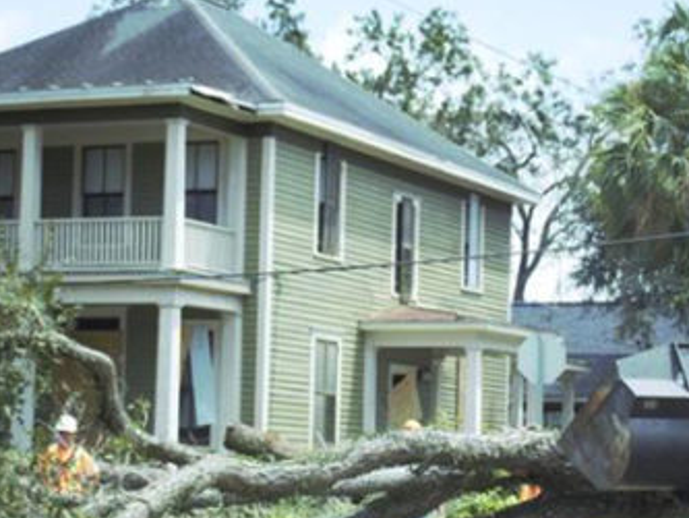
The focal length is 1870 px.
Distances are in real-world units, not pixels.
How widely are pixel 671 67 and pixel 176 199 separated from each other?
30.3 ft

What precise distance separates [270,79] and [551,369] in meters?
11.8

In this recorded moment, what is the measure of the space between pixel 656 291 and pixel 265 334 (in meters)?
18.2

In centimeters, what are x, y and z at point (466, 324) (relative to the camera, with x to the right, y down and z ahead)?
(204, 109, 3126)

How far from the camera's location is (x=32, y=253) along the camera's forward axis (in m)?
29.0

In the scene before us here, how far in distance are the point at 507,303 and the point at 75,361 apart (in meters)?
21.7

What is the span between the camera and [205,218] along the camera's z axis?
30224 mm

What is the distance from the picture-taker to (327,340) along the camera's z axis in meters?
31.3

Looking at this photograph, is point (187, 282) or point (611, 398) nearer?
point (611, 398)

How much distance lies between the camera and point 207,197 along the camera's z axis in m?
30.2

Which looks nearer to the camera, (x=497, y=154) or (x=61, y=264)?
(x=61, y=264)

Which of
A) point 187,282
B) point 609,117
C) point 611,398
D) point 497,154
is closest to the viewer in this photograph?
point 611,398

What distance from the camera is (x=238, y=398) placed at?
1153 inches

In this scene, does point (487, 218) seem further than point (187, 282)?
Yes

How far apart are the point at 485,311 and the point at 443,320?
15.0ft

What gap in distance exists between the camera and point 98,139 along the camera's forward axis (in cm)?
3065

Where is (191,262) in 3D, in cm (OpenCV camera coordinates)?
(-230, 5, 2838)

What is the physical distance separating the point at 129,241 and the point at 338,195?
4501mm

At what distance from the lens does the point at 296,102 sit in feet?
97.9

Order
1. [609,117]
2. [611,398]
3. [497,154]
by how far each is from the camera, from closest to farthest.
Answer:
1. [611,398]
2. [609,117]
3. [497,154]

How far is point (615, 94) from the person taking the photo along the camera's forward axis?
3291cm

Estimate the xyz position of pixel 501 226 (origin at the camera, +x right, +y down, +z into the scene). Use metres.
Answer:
(3.12, -0.64, 37.03)

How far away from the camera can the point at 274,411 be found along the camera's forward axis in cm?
2973
